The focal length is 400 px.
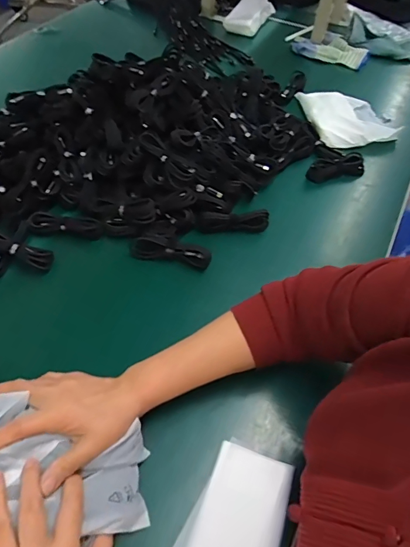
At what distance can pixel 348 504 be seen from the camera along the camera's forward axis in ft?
0.93

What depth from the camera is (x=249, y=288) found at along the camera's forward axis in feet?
2.08

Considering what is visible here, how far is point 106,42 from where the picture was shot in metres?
1.11

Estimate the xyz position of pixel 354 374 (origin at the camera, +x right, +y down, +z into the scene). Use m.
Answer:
(0.124, 0.083, 0.332)

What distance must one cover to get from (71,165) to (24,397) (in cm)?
38.8

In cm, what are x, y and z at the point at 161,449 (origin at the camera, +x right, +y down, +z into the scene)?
(-4.7, 19.0, 43.6)

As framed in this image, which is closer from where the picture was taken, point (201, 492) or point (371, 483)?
point (371, 483)

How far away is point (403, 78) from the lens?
103.0cm

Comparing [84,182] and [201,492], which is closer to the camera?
[201,492]

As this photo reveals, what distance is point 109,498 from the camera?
1.234 feet

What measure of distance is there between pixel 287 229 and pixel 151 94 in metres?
0.33

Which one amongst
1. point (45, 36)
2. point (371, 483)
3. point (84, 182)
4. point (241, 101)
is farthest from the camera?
point (45, 36)

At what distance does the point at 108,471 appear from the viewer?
1.291 ft

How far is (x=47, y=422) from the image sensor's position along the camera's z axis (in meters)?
0.38

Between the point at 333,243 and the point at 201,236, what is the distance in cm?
23.1

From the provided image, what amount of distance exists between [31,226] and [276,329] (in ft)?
1.33

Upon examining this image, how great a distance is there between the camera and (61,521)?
0.34 m

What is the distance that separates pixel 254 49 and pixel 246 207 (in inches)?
26.68

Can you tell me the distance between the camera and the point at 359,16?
1.18 meters

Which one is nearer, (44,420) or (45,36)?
(44,420)

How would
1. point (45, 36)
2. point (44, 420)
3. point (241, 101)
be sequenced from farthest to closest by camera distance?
1. point (45, 36)
2. point (241, 101)
3. point (44, 420)

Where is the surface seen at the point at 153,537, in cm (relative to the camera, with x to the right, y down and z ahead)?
(-5.0, 25.5, 39.2)

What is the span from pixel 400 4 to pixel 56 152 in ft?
4.12
